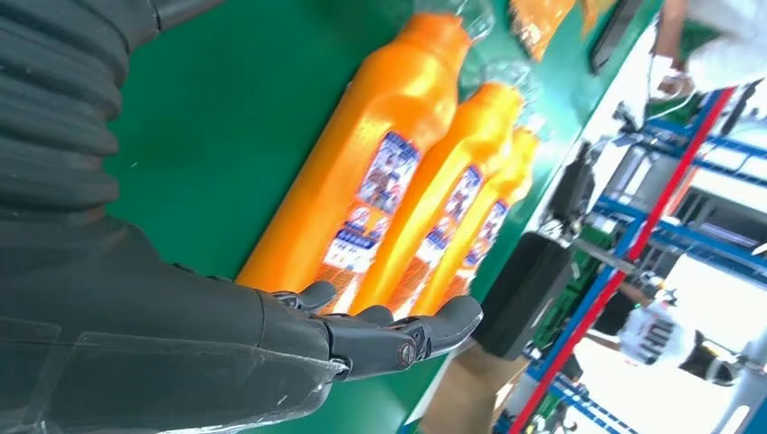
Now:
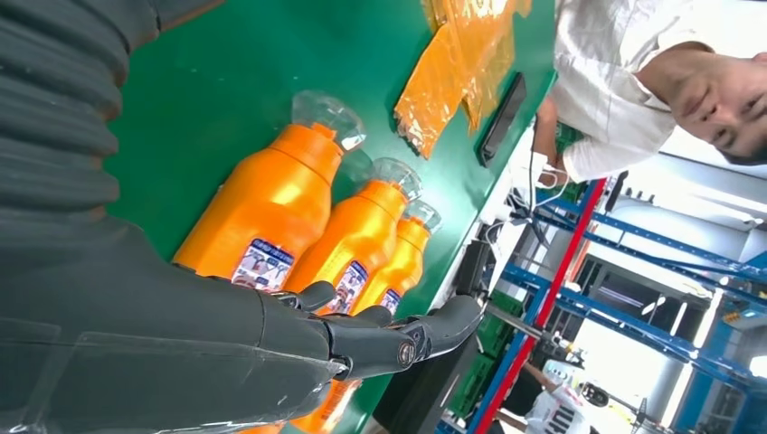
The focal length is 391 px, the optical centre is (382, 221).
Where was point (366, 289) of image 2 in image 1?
[477, 199]
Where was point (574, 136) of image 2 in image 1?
[707, 34]
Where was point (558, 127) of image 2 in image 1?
[686, 24]
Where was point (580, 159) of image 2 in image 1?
[711, 63]
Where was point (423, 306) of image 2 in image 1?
[517, 229]
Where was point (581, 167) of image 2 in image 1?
[711, 73]
